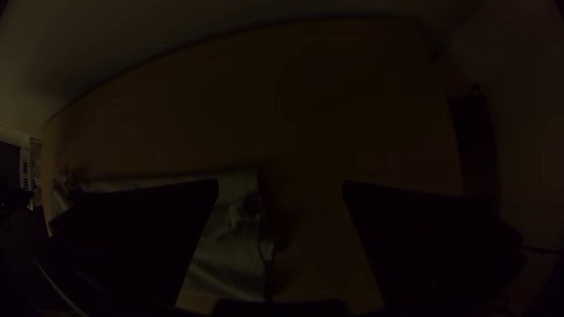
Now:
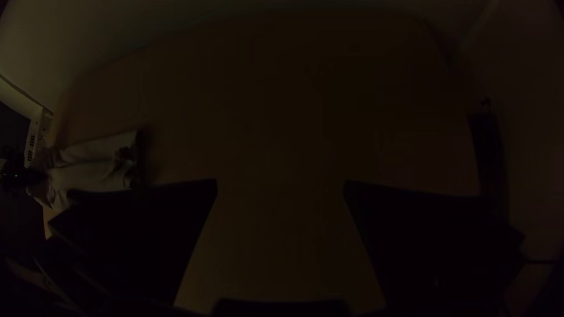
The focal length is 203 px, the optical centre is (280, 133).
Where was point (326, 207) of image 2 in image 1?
[313, 249]
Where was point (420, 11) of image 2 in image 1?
[413, 11]
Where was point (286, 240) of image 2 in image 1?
[280, 277]
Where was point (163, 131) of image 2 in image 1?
[149, 180]
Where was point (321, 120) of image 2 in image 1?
[305, 166]
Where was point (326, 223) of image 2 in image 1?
[314, 262]
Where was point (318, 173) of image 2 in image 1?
[304, 220]
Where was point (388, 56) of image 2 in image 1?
[377, 80]
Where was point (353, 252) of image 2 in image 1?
[340, 281]
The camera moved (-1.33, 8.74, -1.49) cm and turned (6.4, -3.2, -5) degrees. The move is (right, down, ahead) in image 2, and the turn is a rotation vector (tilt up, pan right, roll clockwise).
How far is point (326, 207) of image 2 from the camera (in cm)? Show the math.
Same point in image 1: (313, 249)
Lens distortion: too large to triangulate
Depth ≈ 21.7 cm
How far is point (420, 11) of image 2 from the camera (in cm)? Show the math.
Same point in image 1: (413, 11)
Lens distortion: too large to triangulate
Depth ≈ 31.0 cm
